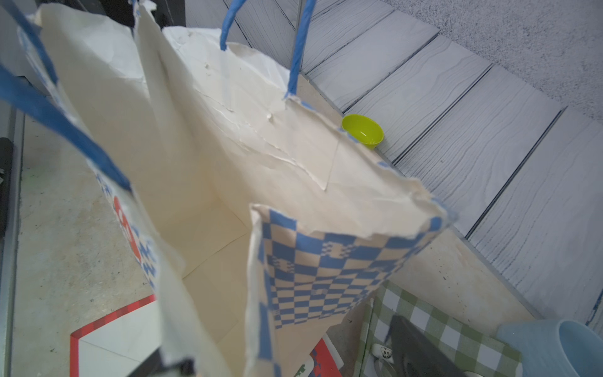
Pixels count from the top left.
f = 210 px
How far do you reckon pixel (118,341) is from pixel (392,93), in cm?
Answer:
66.0 cm
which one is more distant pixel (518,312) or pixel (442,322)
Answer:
pixel (518,312)
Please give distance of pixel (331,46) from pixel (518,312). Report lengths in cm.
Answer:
72.7 cm
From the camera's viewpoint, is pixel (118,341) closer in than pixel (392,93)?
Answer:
yes
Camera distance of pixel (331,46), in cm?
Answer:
63.1 cm
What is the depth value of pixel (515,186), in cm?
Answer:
38.1 cm
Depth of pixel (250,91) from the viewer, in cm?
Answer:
14.9 cm
